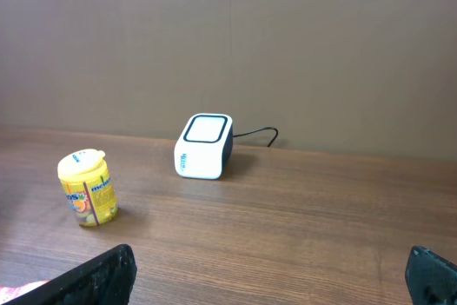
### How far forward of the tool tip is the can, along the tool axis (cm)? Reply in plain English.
Depth-wise, along the approach, the can lies in front of the fingers by 24.6 centimeters.

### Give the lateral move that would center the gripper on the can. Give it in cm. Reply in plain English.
Laterally, the can lies away from the gripper tips by 24.4 centimeters to the left.

